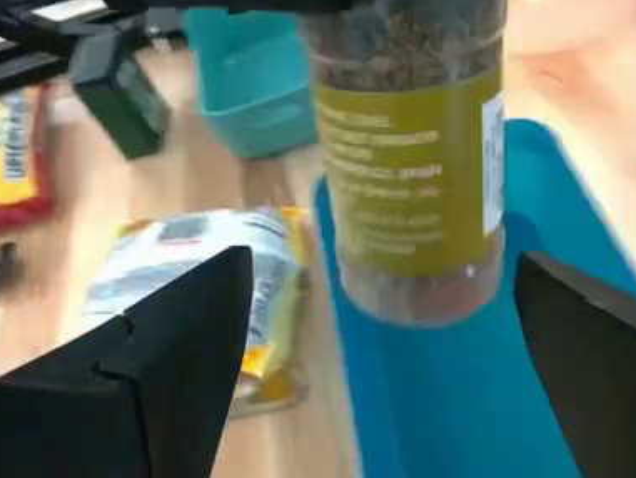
Lateral offset direction of the blue tray at column 448, row 400 relative to the TCP: left or right?

From what I can see, right.

what sideways move puts the gripper in line with the spice jar in inches?

Roughly 0.1 inches to the right for the spice jar.

Forward gap along the gripper's axis between gripper tips and the label at column 408, row 144 in inches?

That'd be 0.6 inches.

If we only count the gripper's forward direction, how far is the blue tray at column 448, row 400 from the fingertips in inches?

Roughly 4.6 inches ahead of the tips.

